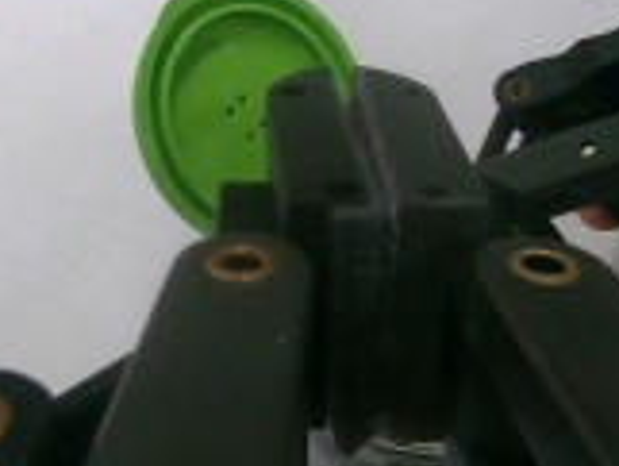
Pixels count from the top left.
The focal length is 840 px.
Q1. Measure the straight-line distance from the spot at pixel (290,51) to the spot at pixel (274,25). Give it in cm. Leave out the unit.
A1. 0.5

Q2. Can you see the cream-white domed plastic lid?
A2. No.

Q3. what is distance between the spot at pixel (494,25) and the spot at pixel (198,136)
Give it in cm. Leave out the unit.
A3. 20.5

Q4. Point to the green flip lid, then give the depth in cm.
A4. (232,105), 12.3 cm

